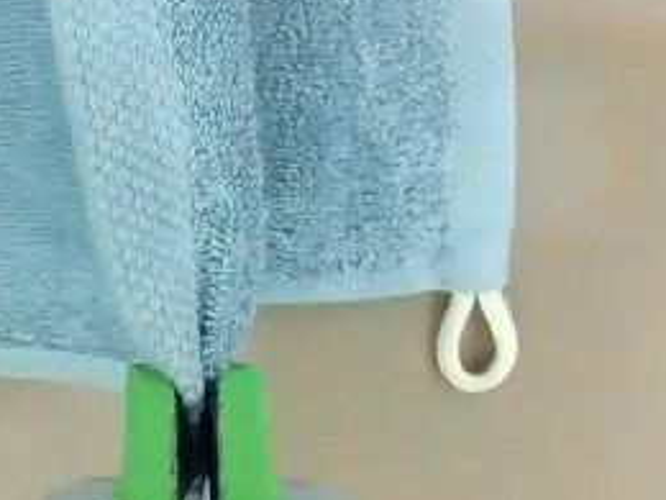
Check: the surface at (662, 403) nearer than 0.63 m to camera?
yes
delta depth the surface at (375, 496) vs the surface at (539, 93)? Use m.
approx. 0.035 m
camera to the surface at (470, 252) distance pls
Use m.
approx. 0.241 m
Could you figure out which of the surface at (603, 498) and the surface at (598, 62) is farther away?
the surface at (603, 498)
how far away is the surface at (431, 370) from the camera in this shot
Use m.
approx. 0.254 m
